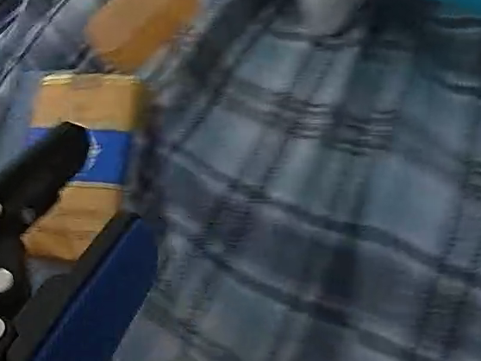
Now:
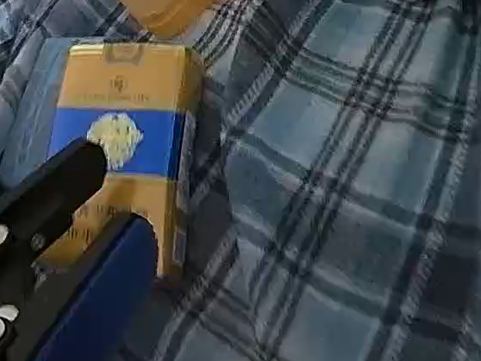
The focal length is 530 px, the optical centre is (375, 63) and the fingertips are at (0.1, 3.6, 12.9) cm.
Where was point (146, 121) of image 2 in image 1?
[104, 139]
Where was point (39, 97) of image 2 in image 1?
[18, 121]
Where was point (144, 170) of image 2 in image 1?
[100, 179]
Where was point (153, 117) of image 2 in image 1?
[108, 136]
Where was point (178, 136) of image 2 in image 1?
[128, 151]
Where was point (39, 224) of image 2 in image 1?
[28, 199]
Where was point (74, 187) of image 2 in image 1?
[60, 166]
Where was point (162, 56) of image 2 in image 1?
[117, 85]
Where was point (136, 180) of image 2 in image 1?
[93, 186]
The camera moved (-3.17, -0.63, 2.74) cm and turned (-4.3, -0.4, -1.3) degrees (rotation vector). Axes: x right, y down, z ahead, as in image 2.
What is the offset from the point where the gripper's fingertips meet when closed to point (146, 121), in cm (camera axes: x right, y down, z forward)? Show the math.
In image 1: (104, 139)
Lens distortion: too large to triangulate
Depth by eye ~ 16.0 cm
Right of the camera ~ -7.4 cm
Down from the camera ~ 1.9 cm
From the fingertips = (right, down, depth) - fingertips = (-7.4, 1.9, 16.0) - (0.1, 3.6, 12.9) = (-7.5, -1.7, 3.1) cm
If I closed now, would that point be between the fingertips? no
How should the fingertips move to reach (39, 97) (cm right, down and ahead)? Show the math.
In image 1: (18, 121)
Lens distortion: too large to triangulate
Depth by eye ~ 19.2 cm
Right of the camera ~ -14.3 cm
Down from the camera ~ 1.4 cm
From the fingertips = (right, down, depth) - fingertips = (-14.3, 1.4, 19.2) - (0.1, 3.6, 12.9) = (-14.4, -2.2, 6.3) cm
If I closed now, would that point be between the fingertips? no
